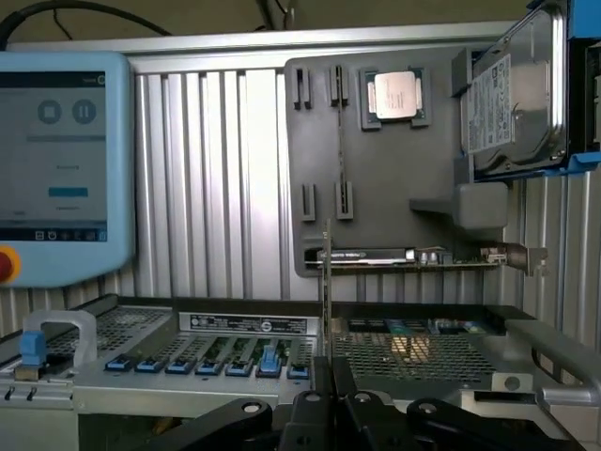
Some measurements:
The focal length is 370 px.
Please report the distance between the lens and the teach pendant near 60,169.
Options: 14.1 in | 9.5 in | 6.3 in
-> 14.1 in
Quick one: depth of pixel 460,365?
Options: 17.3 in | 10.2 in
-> 10.2 in
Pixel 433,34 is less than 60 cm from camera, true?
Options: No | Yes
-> Yes
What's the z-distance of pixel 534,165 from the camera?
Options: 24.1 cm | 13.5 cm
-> 24.1 cm
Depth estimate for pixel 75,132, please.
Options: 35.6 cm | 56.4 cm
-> 35.6 cm
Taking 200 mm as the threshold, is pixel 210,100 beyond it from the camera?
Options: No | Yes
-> Yes
